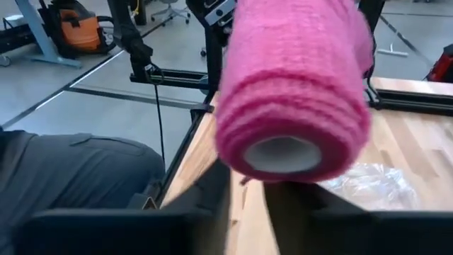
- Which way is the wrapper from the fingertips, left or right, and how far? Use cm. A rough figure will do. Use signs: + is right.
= 26
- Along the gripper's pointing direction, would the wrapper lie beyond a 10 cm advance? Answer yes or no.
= yes
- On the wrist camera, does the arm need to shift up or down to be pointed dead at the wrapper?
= down
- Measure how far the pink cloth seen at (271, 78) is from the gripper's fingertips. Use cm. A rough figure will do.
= 6
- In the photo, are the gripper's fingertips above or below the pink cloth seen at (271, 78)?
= below
